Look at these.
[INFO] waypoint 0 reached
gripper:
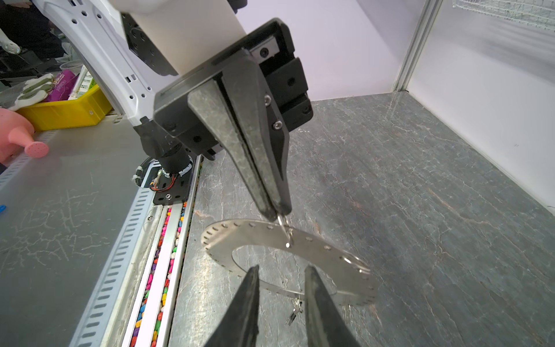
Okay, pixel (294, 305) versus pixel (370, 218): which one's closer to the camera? Going with pixel (294, 305).
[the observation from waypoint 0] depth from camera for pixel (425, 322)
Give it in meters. Looks like 0.275 metres.
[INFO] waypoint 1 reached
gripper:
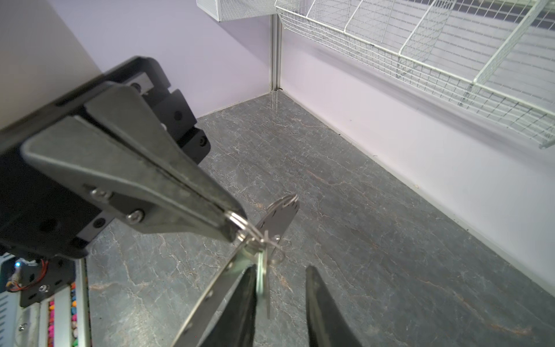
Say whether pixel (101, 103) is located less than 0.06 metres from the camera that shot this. No.
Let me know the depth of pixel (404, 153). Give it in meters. Estimated at 0.542 metres.
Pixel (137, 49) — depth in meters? Roughly 0.548 metres.
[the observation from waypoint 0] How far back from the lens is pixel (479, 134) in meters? Around 0.517 metres.
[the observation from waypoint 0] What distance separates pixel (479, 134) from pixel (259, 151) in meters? They're about 0.688 metres apart.
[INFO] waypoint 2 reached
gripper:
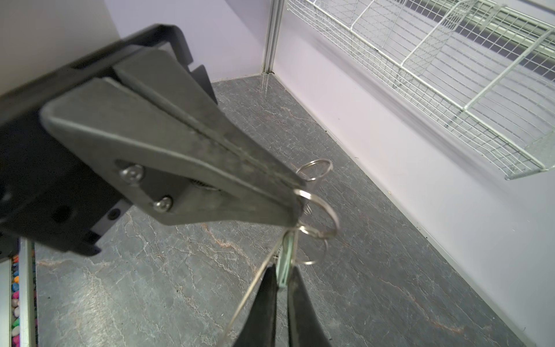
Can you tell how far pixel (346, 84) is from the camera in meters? Roughly 0.593 metres.
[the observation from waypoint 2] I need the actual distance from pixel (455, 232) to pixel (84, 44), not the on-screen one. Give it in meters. Looks like 0.676 metres.
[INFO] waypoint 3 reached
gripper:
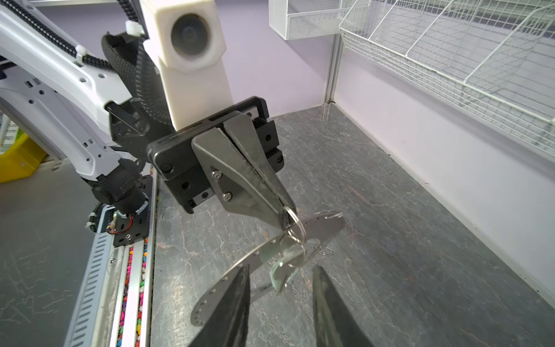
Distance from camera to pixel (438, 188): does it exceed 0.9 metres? No.
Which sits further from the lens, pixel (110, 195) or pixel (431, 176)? That's pixel (431, 176).
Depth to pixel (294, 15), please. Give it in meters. Looks like 0.508 metres.
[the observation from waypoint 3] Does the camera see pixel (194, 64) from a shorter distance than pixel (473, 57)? Yes.
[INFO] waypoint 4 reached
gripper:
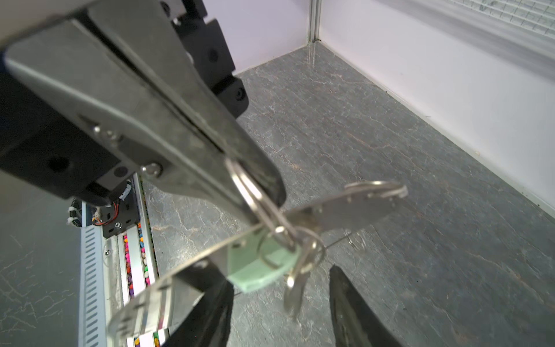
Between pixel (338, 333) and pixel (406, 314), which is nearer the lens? Pixel (338, 333).
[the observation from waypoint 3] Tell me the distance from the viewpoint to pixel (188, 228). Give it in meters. 0.478 metres or so.
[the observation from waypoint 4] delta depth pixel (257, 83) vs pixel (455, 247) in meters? Close to 0.292 metres.
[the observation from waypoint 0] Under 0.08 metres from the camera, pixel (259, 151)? No.
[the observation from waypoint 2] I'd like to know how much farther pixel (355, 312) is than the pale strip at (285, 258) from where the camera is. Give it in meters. About 0.284 metres further away.
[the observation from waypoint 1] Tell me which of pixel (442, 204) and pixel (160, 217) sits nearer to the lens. That's pixel (160, 217).
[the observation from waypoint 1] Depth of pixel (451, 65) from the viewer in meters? Roughly 0.387 metres.
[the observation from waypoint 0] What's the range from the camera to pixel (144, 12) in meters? That's 0.086 metres.
